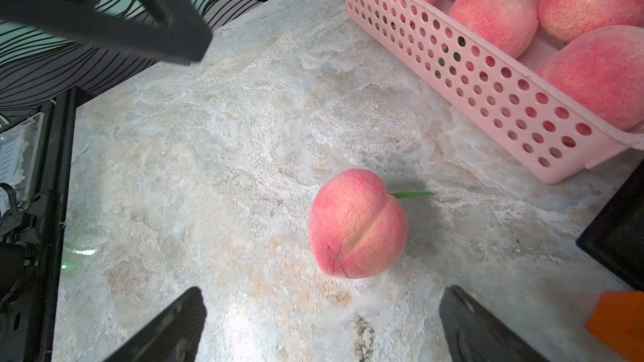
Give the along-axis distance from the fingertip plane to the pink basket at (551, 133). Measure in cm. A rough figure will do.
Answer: Around 10 cm to go.
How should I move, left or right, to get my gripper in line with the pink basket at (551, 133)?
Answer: Looks like right.
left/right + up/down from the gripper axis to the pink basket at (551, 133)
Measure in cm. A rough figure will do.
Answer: Go 17 cm to the right and 3 cm up.
